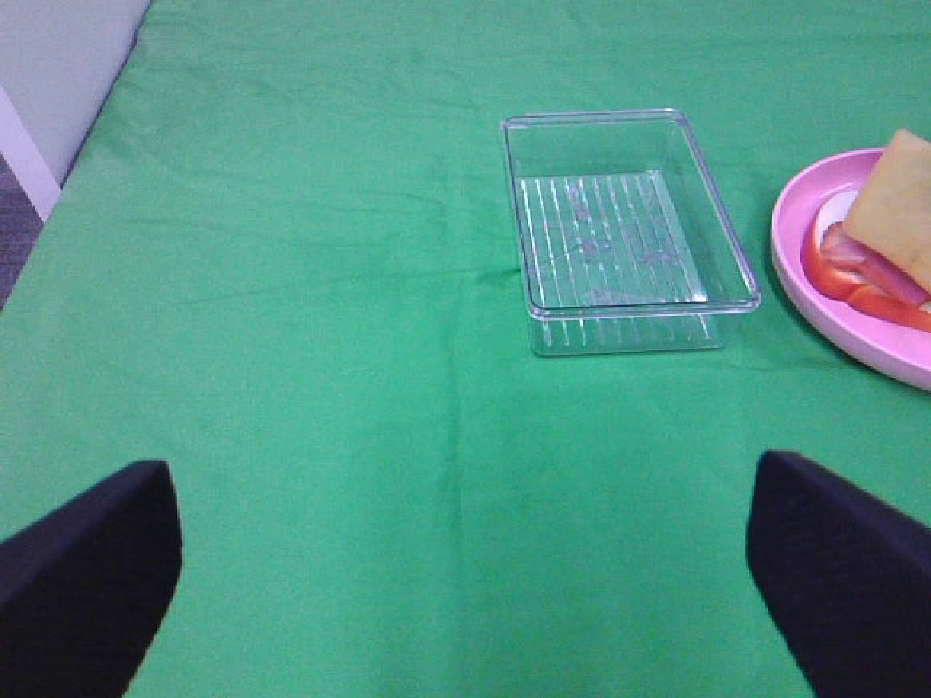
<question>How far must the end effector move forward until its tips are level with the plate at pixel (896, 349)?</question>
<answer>298 mm</answer>
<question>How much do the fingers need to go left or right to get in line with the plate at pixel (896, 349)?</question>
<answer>267 mm to the right</answer>
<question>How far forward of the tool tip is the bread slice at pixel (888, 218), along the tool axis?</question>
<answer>320 mm</answer>
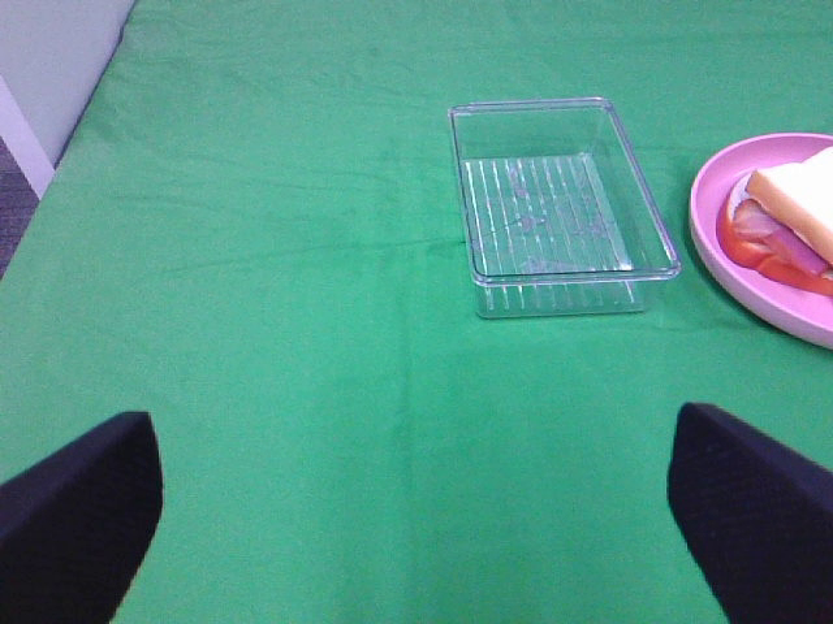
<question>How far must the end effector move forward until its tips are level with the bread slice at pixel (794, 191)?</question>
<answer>321 mm</answer>
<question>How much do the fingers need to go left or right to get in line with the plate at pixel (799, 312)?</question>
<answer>266 mm to the right</answer>
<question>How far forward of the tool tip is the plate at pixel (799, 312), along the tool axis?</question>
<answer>299 mm</answer>
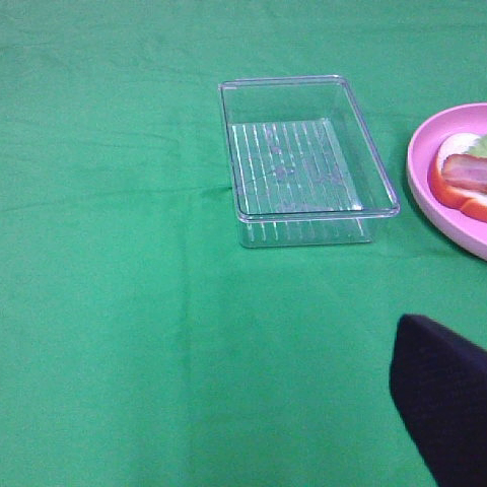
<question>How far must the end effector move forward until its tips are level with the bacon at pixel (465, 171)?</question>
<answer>328 mm</answer>
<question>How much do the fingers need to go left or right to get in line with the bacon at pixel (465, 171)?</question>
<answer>246 mm to the right</answer>
